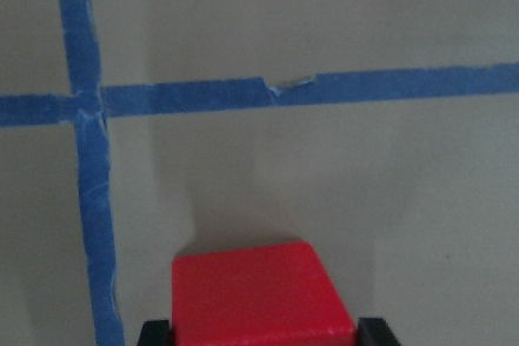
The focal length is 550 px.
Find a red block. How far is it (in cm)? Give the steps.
Position in the image: (265, 327)
Edge pixels: (175, 339), (355, 337)
Span in the image = √((355 − 175)² + (339 − 337)²) = 180 px
Actual span ≈ 4.7 cm
Distance = focal length × actual span ÷ span in the image = 550 × 4.7 ÷ 180 = 14.4 cm
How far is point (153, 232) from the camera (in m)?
0.181
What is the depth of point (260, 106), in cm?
17.2
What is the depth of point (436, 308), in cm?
20.1
